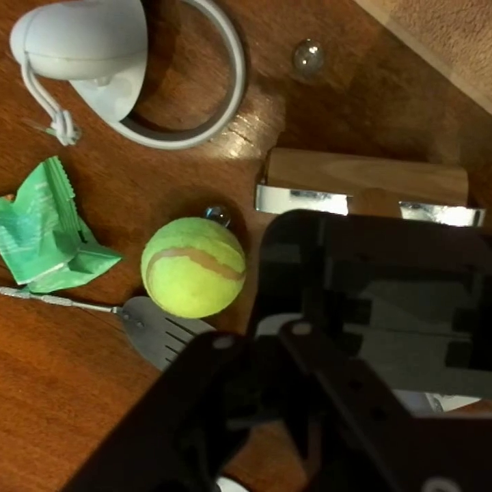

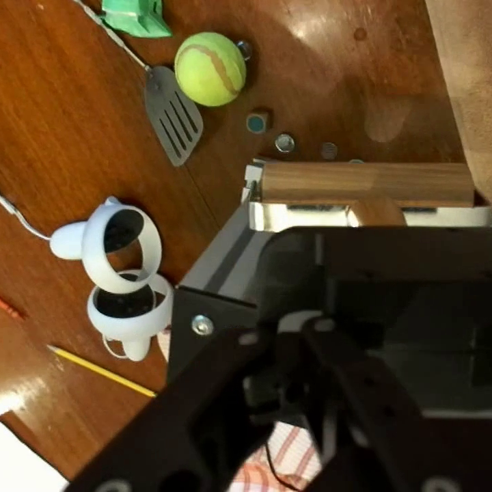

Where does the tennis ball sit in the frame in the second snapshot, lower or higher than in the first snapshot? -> higher
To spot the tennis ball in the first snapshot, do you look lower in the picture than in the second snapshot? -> yes
